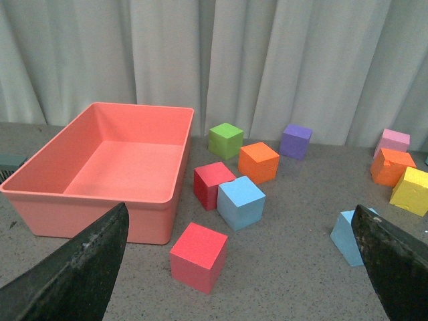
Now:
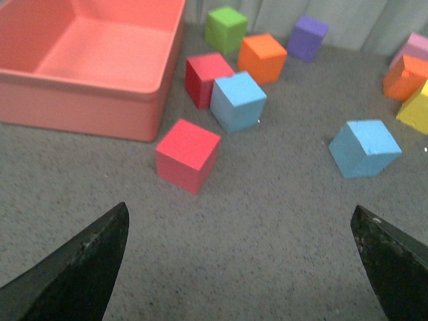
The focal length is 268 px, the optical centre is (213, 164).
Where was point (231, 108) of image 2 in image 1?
[235, 208]
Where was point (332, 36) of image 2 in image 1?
[317, 136]
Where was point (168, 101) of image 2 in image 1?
[179, 205]
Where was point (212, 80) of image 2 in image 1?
[217, 185]
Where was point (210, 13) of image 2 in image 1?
[212, 128]
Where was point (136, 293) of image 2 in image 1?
out of view
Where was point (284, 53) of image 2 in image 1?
[277, 156]
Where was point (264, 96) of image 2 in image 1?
[263, 195]
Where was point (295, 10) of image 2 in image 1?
[282, 120]
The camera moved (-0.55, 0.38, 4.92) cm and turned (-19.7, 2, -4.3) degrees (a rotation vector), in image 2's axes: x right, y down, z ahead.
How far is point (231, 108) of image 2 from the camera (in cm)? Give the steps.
Match in image 1: (235, 208)
Lens distortion: small
Without the rotation = (235, 208) rotated by (19.7, -2, 4.3) degrees = (226, 116)
Parallax in y = 116 - 108 = 8 px, too small to triangulate
Depth by eye ≈ 37.3 cm
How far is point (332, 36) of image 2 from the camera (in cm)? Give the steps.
Match in image 1: (317, 136)
Lens distortion: small
Without the rotation = (317, 136) rotated by (19.7, -2, 4.3) degrees = (321, 45)
Parallax in x = 321 - 332 = -11 px
Pixels from centre = 321 - 213 = 108 px
Depth = (focal length · move right - pixels from centre · move ahead) / parallax = (268 · (-0.55) - 108 · 4.92) / (-11) = (-147.4 - 531.36) / (-11) = -678.76 / (-11) = 61.7 cm
